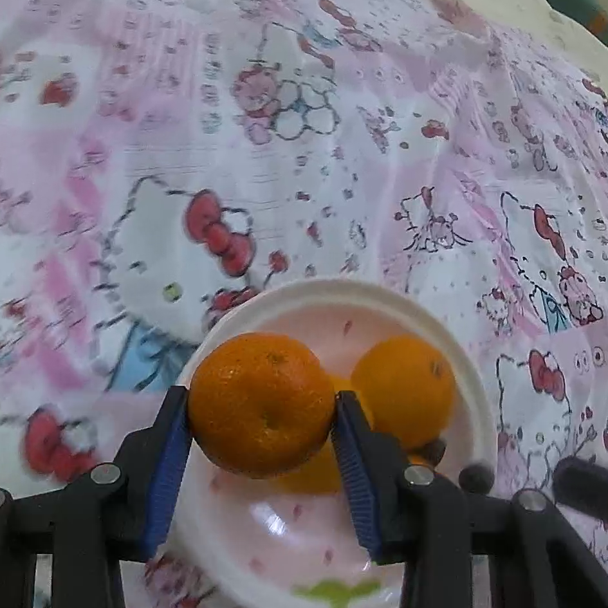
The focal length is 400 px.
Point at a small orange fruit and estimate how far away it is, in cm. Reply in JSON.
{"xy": [259, 404], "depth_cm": 10.3}
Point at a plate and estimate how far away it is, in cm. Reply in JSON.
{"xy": [288, 555], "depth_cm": 17.9}
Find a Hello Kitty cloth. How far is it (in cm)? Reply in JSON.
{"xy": [170, 114], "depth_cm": 26.6}
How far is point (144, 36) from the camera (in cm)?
27.1
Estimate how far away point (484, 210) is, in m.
0.302
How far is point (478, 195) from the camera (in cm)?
30.8
